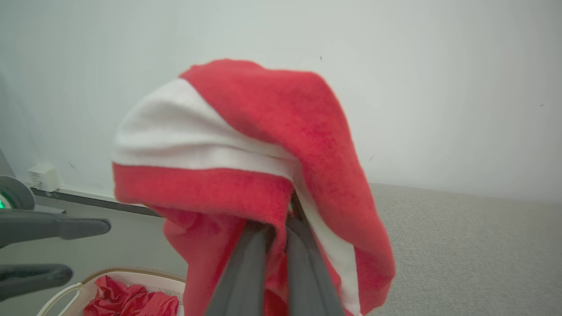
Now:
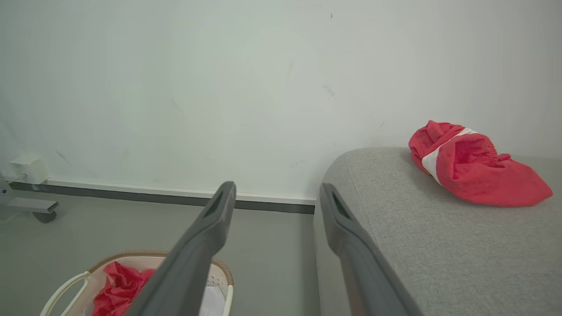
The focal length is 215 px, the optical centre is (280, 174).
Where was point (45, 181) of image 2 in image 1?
[57, 189]
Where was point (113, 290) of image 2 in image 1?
[101, 302]
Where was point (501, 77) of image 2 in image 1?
[489, 119]
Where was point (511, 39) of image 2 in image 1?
[499, 83]
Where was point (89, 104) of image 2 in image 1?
[100, 124]
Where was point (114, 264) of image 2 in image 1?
[104, 277]
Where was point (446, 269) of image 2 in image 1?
out of view
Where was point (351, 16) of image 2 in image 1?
[339, 60]
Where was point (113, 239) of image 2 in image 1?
[111, 250]
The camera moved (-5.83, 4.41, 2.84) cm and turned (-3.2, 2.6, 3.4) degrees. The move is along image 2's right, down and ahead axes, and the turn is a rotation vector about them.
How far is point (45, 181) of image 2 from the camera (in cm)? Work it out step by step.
In image 1: (57, 189)
Lens distortion: too large to triangulate
Estimated depth ≈ 76.4 cm
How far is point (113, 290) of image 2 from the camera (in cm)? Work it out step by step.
In image 1: (101, 302)
Lens distortion: too large to triangulate
Estimated depth ≈ 40.3 cm
